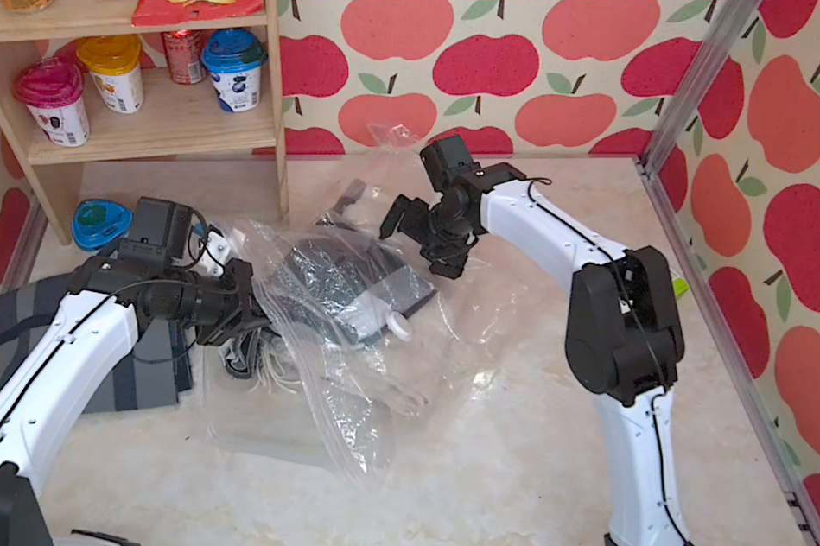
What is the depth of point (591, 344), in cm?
59.3
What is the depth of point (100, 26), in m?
0.785
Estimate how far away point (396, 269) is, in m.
0.950
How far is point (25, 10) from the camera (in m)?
0.793
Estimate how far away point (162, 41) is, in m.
0.984
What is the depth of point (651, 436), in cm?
61.7
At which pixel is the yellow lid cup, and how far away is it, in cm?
(112, 61), 92.7 cm
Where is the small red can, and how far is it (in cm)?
(182, 47), 98.1 cm
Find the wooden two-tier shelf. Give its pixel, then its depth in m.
(75, 83), 0.896 m
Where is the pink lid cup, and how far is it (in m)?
(51, 90), 0.882 m
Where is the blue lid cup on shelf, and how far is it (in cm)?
(233, 60), 93.9 cm
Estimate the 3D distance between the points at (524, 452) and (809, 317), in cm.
43.4
